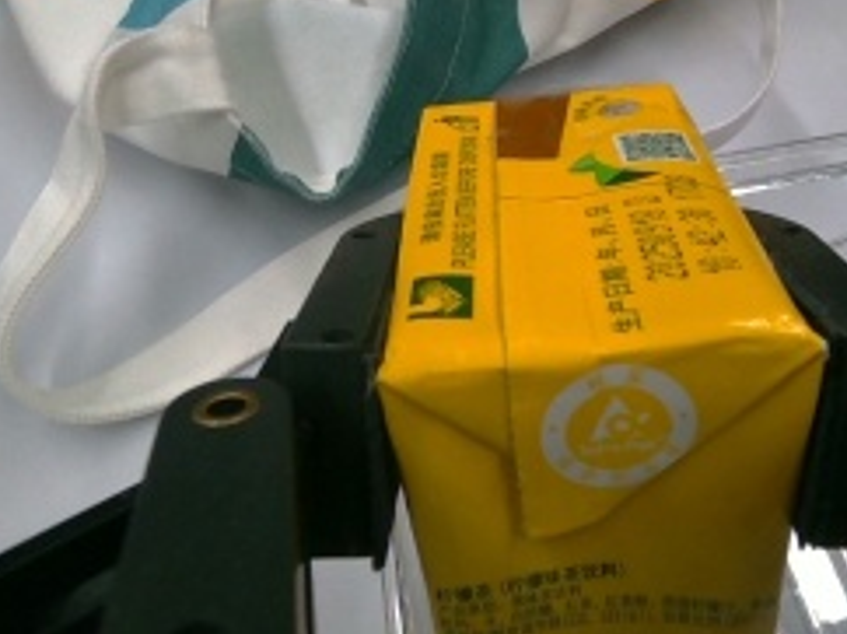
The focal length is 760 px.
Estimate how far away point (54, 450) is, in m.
0.206
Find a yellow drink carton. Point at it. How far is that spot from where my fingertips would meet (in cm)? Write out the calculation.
Where the fingertips would meet: pixel (565, 275), depth ≈ 11.2 cm
Yellow drink carton: pixel (603, 373), depth ≈ 6.4 cm
Forward = object depth - fingertip depth = 6.4 - 11.2 = -4.8 cm
Right of the fingertips ≈ -0.1 cm
Down from the fingertips ≈ 0.5 cm
Total distance = √(forward² + right² + down²) = √((-4.8)² + (-0.1)² + 0.5²) = 4.8 cm
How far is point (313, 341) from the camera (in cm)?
6.7
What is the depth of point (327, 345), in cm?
6.7
